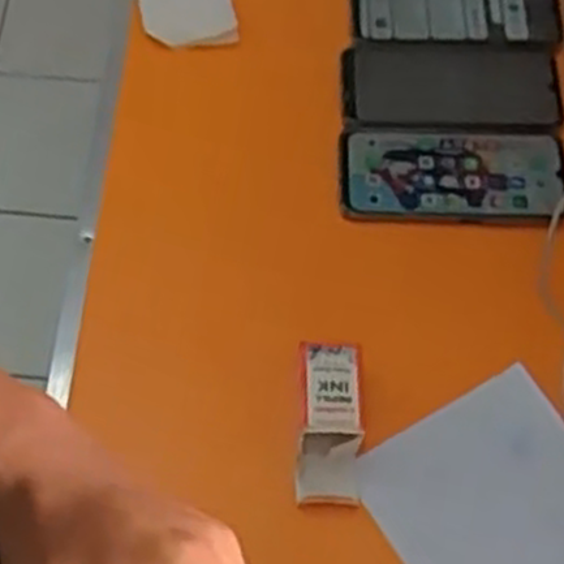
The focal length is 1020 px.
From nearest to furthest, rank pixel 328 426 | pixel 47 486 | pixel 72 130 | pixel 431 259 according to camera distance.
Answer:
pixel 47 486, pixel 328 426, pixel 431 259, pixel 72 130

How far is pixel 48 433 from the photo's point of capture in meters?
0.404

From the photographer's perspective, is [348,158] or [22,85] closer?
[348,158]

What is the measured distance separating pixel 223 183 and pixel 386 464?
1.091 feet

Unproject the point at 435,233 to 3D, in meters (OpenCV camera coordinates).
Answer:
(0.134, -0.042, 0.906)

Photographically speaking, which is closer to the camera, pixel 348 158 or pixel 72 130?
pixel 348 158

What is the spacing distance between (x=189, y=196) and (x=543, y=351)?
1.106ft

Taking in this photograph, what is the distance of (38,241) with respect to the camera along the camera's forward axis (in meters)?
1.740

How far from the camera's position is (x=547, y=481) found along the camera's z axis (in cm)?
67.5

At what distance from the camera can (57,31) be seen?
6.172 ft

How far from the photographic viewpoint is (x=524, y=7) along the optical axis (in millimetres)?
874

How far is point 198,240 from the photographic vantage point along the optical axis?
914 millimetres

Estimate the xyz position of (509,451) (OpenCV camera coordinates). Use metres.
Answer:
(0.149, 0.112, 0.679)

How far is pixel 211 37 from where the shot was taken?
2.698ft

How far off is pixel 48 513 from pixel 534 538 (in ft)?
1.274

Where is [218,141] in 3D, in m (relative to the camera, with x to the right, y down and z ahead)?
(-0.056, -0.124, 0.898)

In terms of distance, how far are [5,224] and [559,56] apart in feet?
3.786

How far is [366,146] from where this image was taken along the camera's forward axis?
0.798 metres

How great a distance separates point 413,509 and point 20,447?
1.121 feet

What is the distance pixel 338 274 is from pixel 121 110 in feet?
0.785

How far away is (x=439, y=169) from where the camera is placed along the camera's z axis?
2.599 ft

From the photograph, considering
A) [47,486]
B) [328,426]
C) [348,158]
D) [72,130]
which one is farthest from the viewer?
[72,130]

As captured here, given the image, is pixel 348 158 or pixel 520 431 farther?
pixel 348 158
